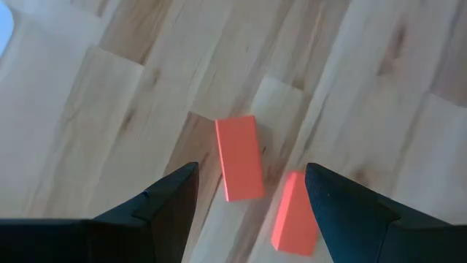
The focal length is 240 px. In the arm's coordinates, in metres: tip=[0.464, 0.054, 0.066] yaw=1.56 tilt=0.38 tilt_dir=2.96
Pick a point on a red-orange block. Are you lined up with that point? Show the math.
Red-orange block: at (236, 128)
Spot straight below the gripper: (243, 162)
Offset right in the picture ≈ -0.006 m
Offset up in the picture ≈ 0.025 m
Picture right, in the arm's axes = (cos(yaw), sin(yaw)) = (cos(1.56), sin(1.56)) = (0.011, 1.000)
Picture up, in the arm's axes = (-sin(yaw), cos(yaw)) = (-1.000, 0.011)
Move = offset right * picture right + offset up * picture up = -0.006 * (0.011, 1.000) + 0.025 * (-1.000, 0.011) = (-0.025, -0.006) m
Target = tip + move = (0.464, 0.054) + (-0.025, -0.006) = (0.439, 0.048) m
Length of the move = sqrt((-0.025)^2 + (-0.006)^2) = 0.026 m
Lined up (within 0.02 m)? 0.026 >= 0.02, so no
